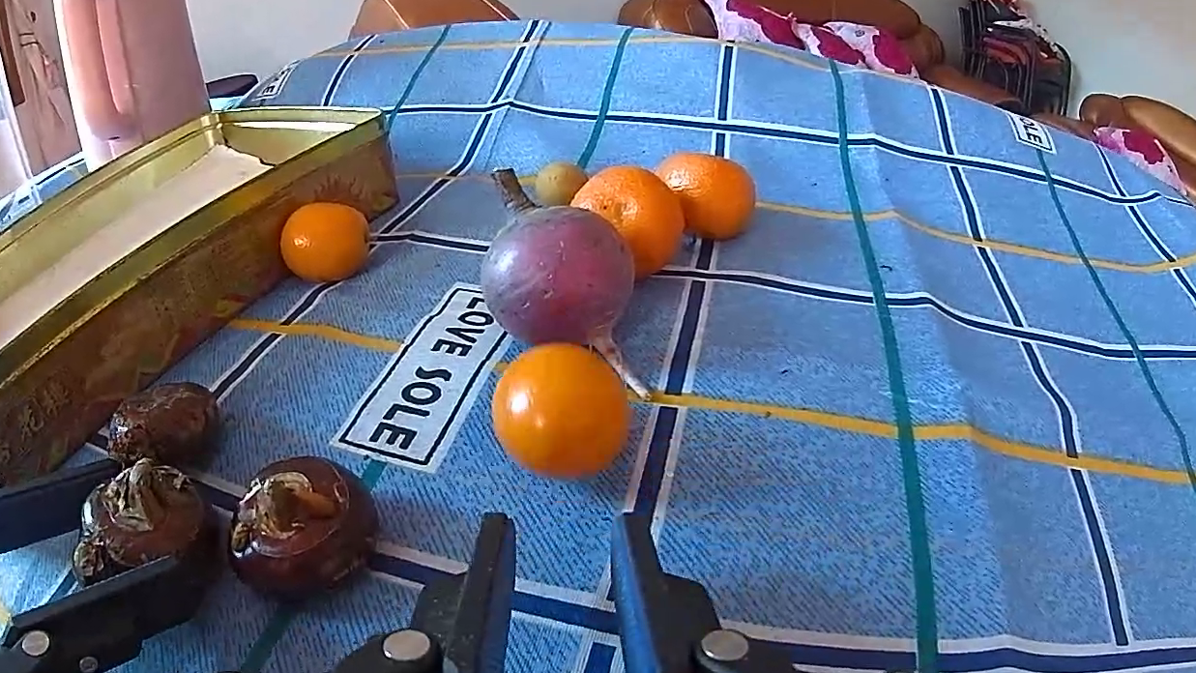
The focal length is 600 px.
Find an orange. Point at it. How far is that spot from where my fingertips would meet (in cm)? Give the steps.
Where the fingertips would meet: at (562, 541), depth ≈ 12.9 cm
Orange: at (633, 198), depth ≈ 21.6 cm
Forward = object depth − fingertip depth = 21.6 − 12.9 = 8.7 cm
Right of the fingertips ≈ 2.8 cm
Down from the fingertips ≈ -10.4 cm
Straight-line distance = √(forward² + right² + down²) = √(8.7² + 2.8² + (-10.4)²) = 13.8 cm
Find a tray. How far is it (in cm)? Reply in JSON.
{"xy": [47, 390], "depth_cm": 15.6}
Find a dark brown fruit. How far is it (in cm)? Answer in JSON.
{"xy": [306, 525], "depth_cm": 12.7}
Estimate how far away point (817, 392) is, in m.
0.181
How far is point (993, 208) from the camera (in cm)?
26.7
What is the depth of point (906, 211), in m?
0.275
